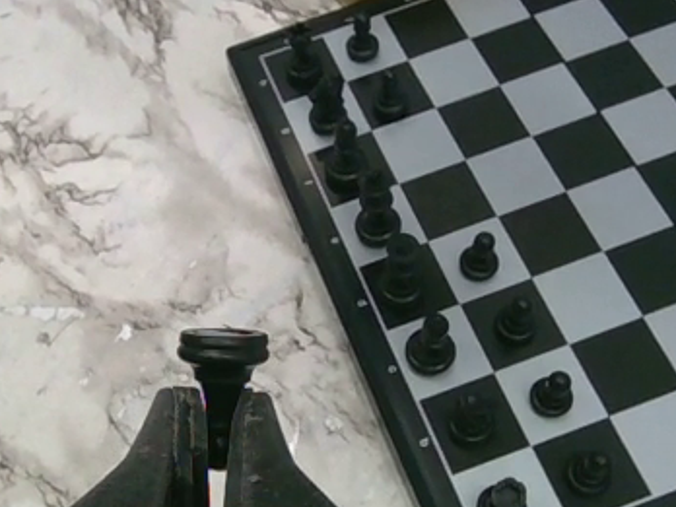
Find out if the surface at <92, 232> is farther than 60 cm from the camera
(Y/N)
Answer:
N
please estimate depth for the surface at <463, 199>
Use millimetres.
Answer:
roughly 373 mm
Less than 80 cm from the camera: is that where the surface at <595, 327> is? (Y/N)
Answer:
Y
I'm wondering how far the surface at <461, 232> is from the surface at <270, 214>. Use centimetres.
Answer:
roughly 8.8 cm
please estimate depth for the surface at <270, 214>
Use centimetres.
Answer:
roughly 39.4 cm
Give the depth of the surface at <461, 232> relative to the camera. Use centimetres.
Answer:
roughly 36.5 cm
